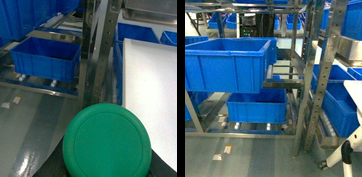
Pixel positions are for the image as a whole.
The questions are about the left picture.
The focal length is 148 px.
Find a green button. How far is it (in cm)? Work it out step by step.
Location: (106, 141)
Opposite edges: (63, 140), (149, 140)
Span in pixels = 149 - 63 = 86 px
Physical span ≈ 3.9 cm
Distance = focal length × physical span / span in pixels = 148 × 3.9 / 86 = 6.7 cm
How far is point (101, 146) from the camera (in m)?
0.064
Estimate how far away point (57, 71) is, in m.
0.966
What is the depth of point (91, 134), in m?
0.065
